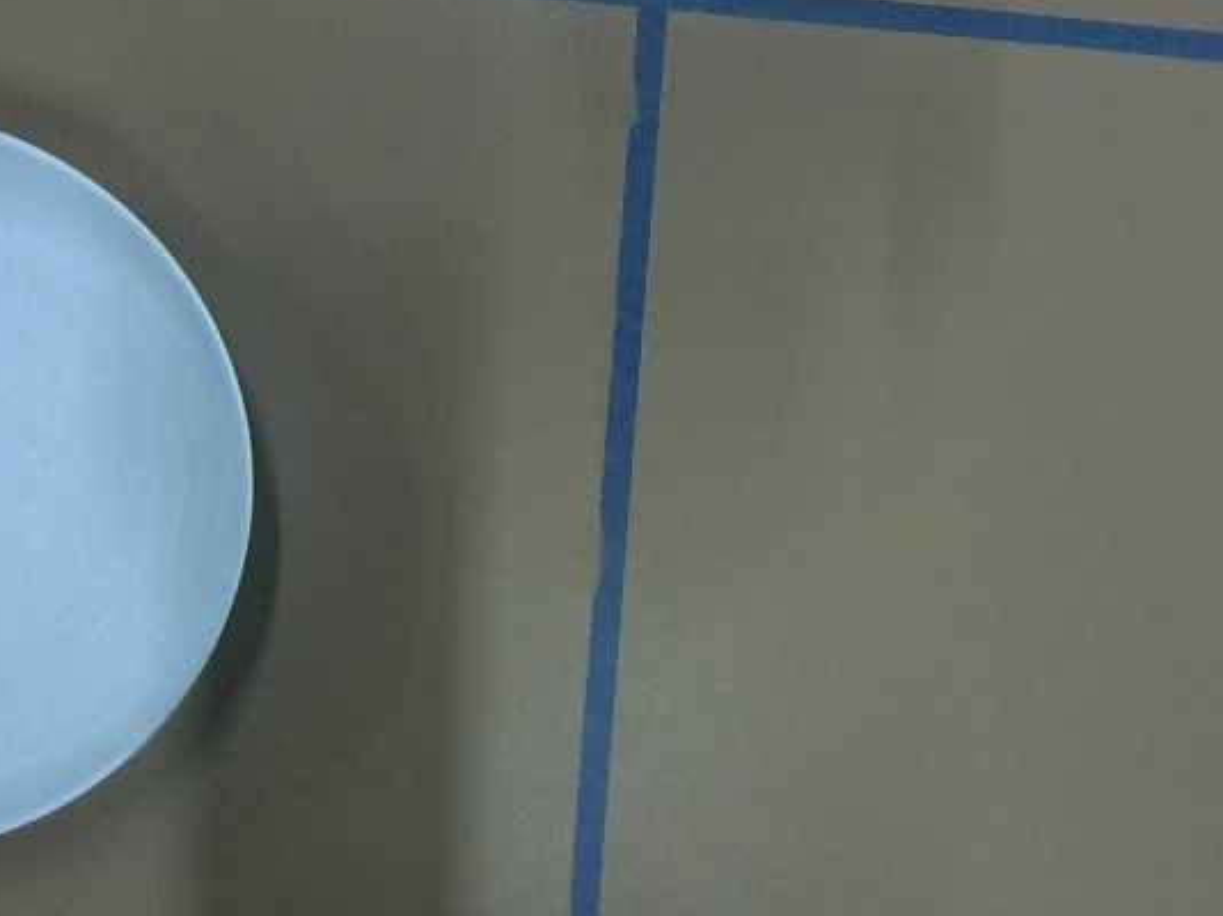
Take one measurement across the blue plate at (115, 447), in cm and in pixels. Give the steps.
Real size ≈ 17.4 cm
Opposite edges: (116, 202), (116, 768)
Size in pixels = 768 − 202 = 566 px
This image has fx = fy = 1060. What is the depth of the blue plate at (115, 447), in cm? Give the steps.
Depth = focal length × real size ÷ size in pixels = 1060 × 17.4 ÷ 566 = 32.6 cm
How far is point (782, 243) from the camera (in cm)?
36.5
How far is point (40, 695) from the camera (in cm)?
34.5
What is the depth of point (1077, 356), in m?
0.372
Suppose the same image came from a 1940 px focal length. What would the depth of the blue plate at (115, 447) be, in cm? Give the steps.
Depth = focal length × real size ÷ size in pixels = 1940 × 17.4 ÷ 566 = 59.6 cm
